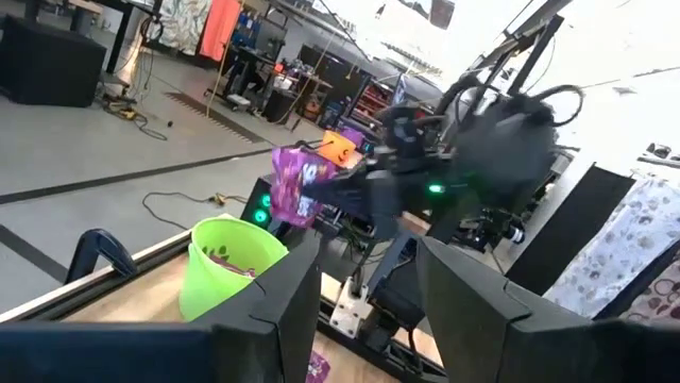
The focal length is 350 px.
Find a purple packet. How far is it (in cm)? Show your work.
Pixel: (303, 168)
Endpoints: (281, 219), (306, 153)
Size in pixels = sqrt((306 - 281)^2 + (219 - 153)^2) = 71 px
Actual size: about 7.8 cm
Depth = focal length * actual size / size in pixels = 350 * 7.8 / 71 = 38.5 cm
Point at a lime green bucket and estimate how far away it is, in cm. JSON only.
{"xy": [225, 237], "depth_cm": 55.2}
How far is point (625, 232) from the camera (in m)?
3.193
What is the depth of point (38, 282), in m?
1.400
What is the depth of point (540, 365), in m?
0.051
